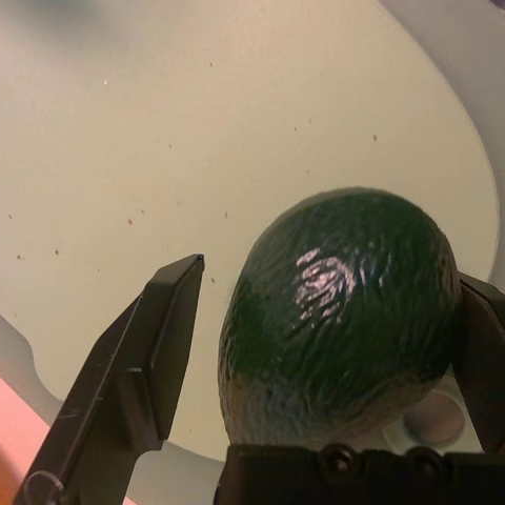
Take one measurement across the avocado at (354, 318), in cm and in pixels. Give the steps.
Actual size ≈ 5.8 cm
Endpoints: (225, 318), (462, 318)
Size in pixels = 462 − 225 = 237 px
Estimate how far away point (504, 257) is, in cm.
13.3
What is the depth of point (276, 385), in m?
0.093
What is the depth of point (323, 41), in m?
0.138
